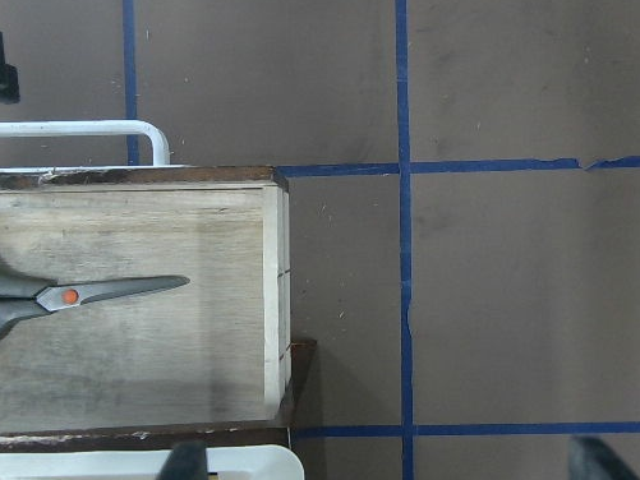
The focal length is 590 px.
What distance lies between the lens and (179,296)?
418 mm

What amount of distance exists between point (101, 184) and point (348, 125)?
0.787 feet

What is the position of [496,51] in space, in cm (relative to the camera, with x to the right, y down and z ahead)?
(15.5, -16.6, 51.7)

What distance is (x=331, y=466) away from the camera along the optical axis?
547mm

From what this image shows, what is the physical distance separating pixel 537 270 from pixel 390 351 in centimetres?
15.1

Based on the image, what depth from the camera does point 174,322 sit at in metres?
0.42

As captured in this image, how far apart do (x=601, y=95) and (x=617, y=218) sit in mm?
110

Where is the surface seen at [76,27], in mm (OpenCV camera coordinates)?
(-218, -190, 536)

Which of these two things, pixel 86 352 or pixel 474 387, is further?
pixel 474 387

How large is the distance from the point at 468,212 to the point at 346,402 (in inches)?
8.07

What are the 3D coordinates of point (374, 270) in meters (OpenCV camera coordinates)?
(0.050, 0.027, 0.534)

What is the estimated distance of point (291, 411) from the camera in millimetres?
355

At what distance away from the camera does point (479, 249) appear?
0.53m

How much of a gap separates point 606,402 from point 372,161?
305mm

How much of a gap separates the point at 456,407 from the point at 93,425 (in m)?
0.31

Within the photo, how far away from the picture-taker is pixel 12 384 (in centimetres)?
42.4

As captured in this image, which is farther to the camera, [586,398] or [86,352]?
[586,398]

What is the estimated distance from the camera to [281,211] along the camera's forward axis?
38.5 cm

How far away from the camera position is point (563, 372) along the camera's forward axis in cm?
53.0

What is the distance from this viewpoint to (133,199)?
38.0 cm

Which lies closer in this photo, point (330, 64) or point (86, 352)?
point (86, 352)
